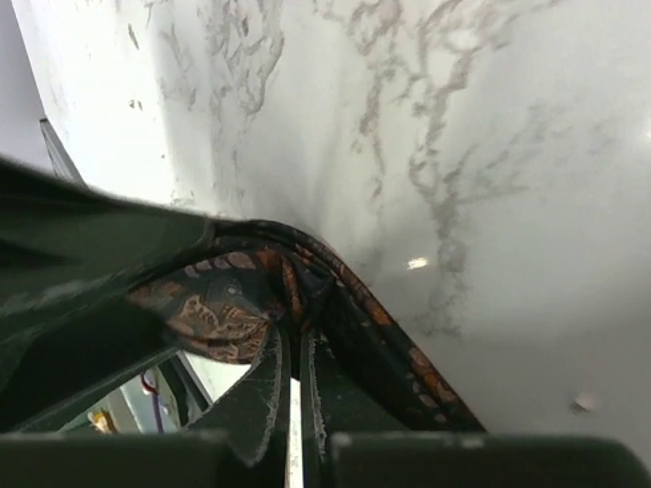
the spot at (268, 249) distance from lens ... 146 mm
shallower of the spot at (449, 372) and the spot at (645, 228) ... the spot at (645, 228)
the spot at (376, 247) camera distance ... 120 mm
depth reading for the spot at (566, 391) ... 88 mm
